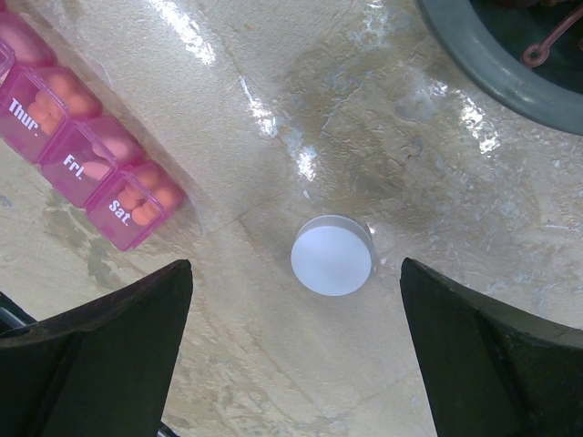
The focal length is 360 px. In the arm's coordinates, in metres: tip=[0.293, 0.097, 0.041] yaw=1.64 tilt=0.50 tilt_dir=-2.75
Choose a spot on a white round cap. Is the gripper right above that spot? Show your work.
White round cap: at (332, 257)
Where the gripper would land: (303, 243)
Offset right in the image: about 0.014 m
Offset up in the image: about -0.006 m
Image right, in the arm's axes = (cos(yaw), sin(yaw)) = (cos(1.64), sin(1.64)) = (-0.069, 0.998)
Image up, in the arm's axes = (-sin(yaw), cos(yaw)) = (-0.998, -0.069)
Move = offset right * image right + offset up * image up = 0.014 * (-0.069, 0.998) + (-0.006) * (-0.998, -0.069) = (0.005, 0.014) m
Target = tip + move = (0.293, 0.097) + (0.005, 0.014) = (0.298, 0.111) m
Distance to move = sqrt(0.005^2 + 0.014^2) = 0.015 m
Lined up (within 0.02 m)? 0.015 < 0.02, so yes
